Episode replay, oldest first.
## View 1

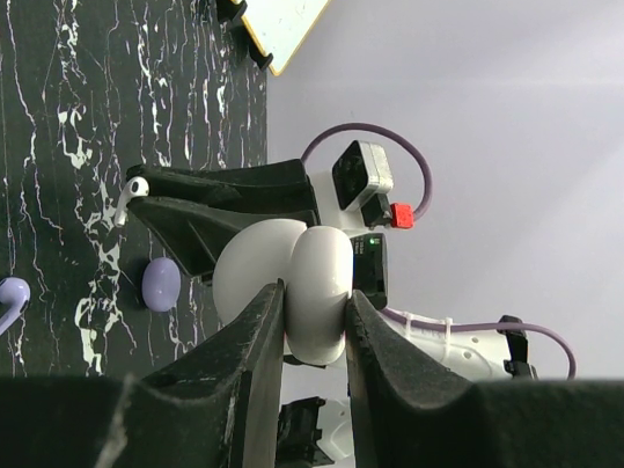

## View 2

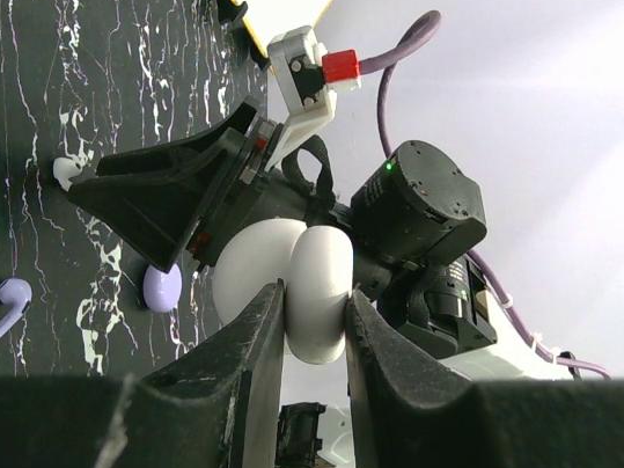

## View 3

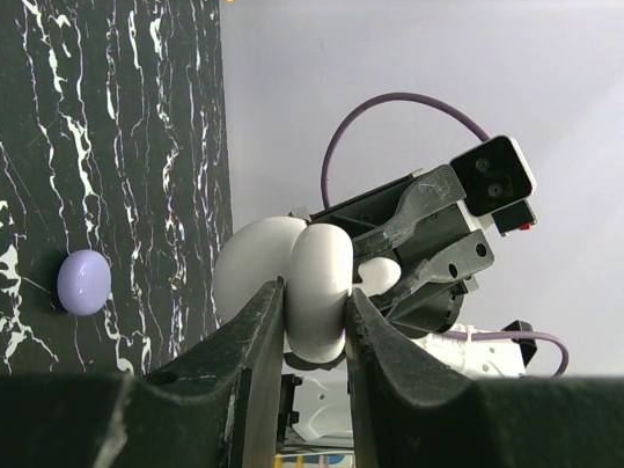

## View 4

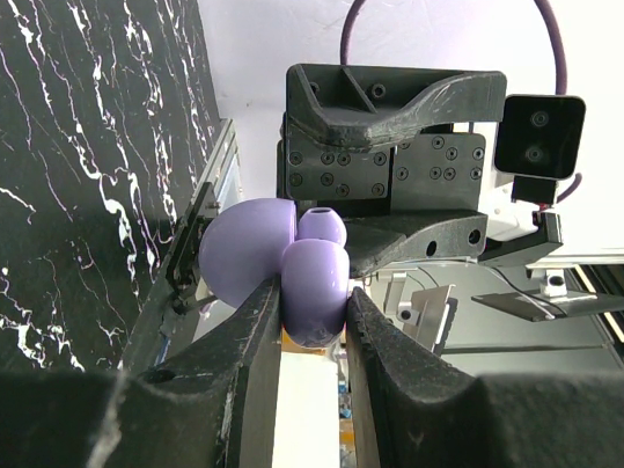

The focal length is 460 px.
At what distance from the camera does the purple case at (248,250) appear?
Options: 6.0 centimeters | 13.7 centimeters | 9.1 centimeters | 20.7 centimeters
13.7 centimeters
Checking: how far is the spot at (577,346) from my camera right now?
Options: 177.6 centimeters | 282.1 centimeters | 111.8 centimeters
282.1 centimeters
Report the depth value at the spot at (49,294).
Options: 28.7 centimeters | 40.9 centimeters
28.7 centimeters
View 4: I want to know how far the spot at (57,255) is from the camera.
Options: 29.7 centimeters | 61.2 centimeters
29.7 centimeters
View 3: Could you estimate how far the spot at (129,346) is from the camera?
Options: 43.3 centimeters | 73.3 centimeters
43.3 centimeters
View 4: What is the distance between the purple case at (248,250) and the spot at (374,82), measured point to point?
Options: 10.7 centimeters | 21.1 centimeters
10.7 centimeters
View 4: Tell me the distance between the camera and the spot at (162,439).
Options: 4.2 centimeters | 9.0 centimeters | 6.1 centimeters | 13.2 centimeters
4.2 centimeters
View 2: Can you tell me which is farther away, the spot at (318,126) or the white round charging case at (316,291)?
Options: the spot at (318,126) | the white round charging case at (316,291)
the spot at (318,126)
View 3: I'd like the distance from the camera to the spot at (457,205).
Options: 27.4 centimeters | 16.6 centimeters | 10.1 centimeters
27.4 centimeters
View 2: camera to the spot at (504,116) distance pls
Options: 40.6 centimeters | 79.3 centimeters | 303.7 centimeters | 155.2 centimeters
79.3 centimeters
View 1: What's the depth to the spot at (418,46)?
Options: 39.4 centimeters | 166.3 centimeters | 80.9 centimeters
80.9 centimeters
